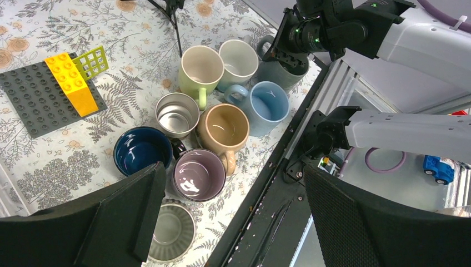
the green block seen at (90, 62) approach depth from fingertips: 0.286 m
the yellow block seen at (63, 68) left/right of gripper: left
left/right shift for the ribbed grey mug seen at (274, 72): 0.085 m to the right
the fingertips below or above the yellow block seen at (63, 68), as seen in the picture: below
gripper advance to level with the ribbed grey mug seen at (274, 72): 0.367 m
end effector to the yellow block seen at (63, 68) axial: 0.224 m
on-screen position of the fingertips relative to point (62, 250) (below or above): above
